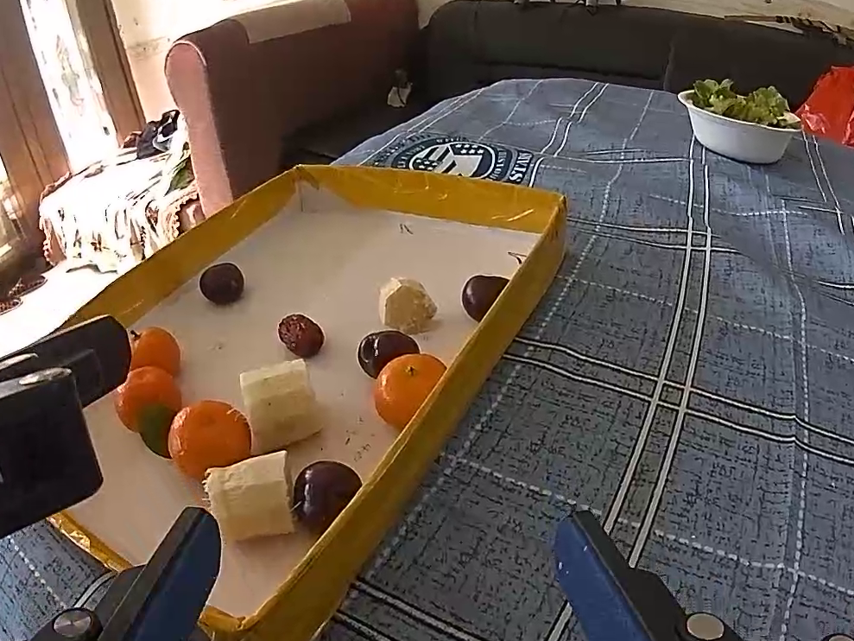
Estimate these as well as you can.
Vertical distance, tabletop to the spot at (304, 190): 0.026m.
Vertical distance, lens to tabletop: 0.177m.
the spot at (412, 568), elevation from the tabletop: 0.000m.
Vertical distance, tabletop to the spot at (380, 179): 0.037m.
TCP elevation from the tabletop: 0.066m.
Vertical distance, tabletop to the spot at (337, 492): 0.022m.
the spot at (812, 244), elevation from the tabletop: 0.020m.
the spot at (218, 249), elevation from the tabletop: 0.018m.
